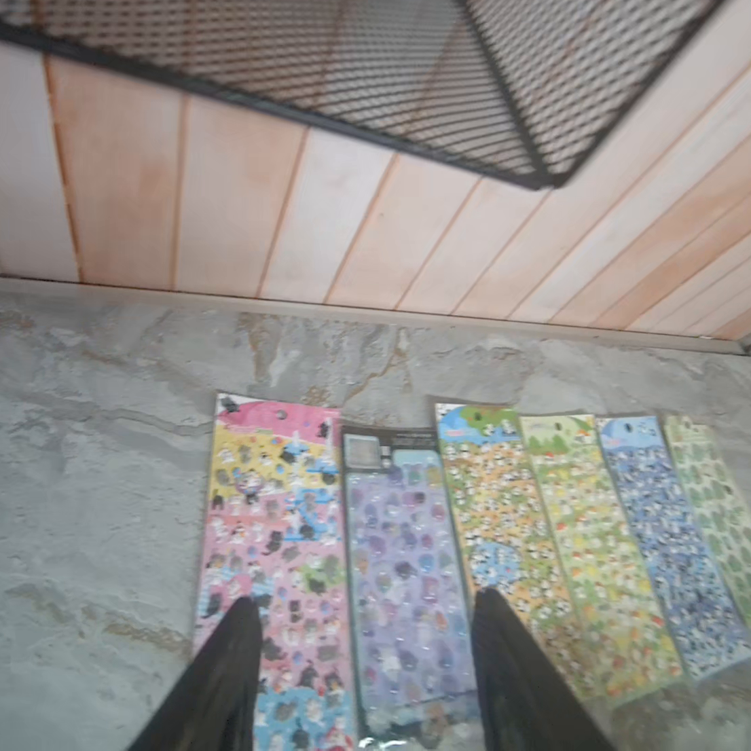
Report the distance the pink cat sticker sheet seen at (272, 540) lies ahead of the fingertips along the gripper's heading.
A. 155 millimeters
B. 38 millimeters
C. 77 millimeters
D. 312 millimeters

A.

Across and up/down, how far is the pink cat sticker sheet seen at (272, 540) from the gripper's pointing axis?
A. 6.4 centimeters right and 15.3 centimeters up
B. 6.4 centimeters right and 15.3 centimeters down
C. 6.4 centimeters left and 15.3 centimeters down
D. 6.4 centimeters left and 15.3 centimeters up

C.

